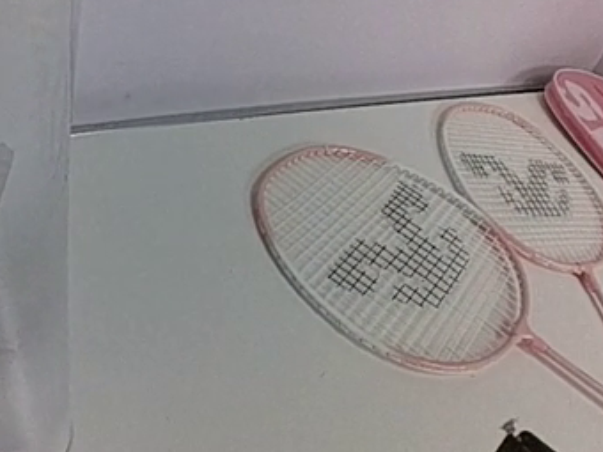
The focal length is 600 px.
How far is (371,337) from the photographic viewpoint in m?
0.410

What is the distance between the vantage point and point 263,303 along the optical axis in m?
0.410

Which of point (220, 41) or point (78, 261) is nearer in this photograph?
point (78, 261)

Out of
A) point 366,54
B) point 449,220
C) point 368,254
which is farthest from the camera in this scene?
point 366,54

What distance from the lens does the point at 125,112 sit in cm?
50.7

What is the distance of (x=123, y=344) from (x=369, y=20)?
0.390m

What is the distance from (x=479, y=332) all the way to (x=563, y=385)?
85 millimetres

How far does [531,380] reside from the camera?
432 mm

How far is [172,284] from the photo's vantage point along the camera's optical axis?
0.398 m

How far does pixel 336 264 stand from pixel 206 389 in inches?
5.59

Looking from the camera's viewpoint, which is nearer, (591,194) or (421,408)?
(421,408)

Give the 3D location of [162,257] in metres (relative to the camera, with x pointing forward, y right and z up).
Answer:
(0.409, -0.095, -0.023)

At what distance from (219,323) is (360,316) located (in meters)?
0.101

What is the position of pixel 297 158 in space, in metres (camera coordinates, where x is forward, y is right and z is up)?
(0.520, -0.004, 0.058)

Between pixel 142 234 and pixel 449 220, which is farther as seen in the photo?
pixel 449 220

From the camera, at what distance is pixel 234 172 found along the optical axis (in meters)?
0.489

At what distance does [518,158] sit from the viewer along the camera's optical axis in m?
0.634

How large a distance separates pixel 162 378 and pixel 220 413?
0.134 ft

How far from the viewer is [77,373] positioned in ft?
1.094

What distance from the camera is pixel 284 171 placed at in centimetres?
50.8

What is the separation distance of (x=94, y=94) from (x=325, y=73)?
0.774 ft

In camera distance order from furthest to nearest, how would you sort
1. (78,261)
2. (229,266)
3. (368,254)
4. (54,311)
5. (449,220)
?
(449,220), (368,254), (229,266), (78,261), (54,311)

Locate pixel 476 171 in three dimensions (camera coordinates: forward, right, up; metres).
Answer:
(0.588, 0.175, 0.053)
